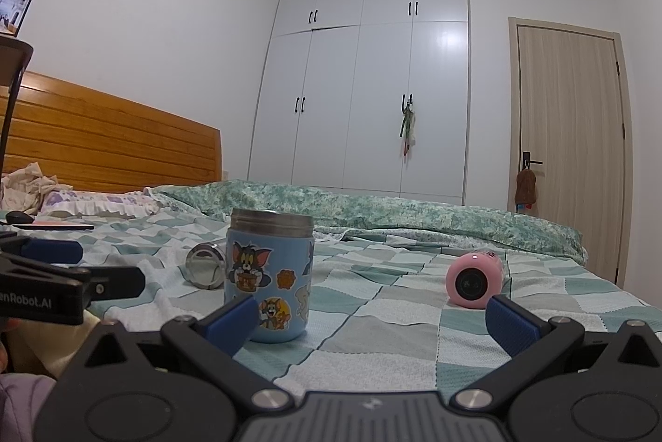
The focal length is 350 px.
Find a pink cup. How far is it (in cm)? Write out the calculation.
Position in the image: (475, 275)
Edges: (445, 280), (502, 280)
Size in the image = 502 − 445 = 57 px
Physical size ≈ 7.7 cm
Distance = focal length × physical size / size in the image = 350 × 7.7 / 57 = 47.3 cm
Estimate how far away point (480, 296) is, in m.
0.436
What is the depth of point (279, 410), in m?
0.054
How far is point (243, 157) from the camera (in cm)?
259.5
